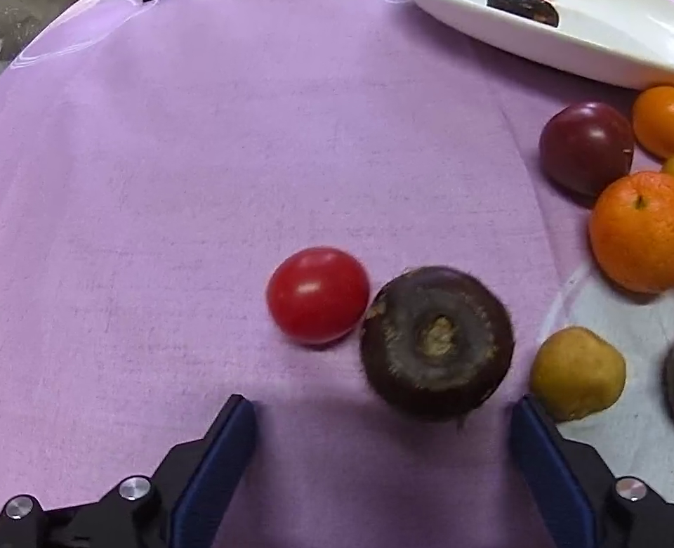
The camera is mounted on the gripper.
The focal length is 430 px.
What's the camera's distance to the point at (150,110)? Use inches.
8

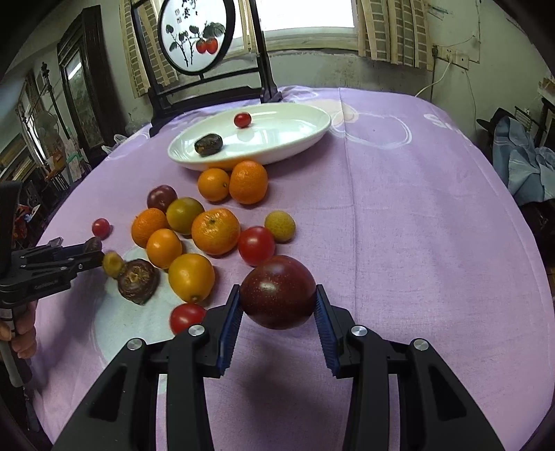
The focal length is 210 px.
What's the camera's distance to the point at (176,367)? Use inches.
2

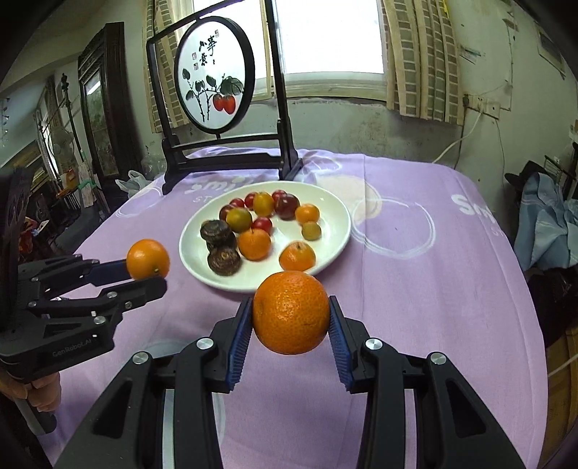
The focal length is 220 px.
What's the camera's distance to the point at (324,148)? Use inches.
41

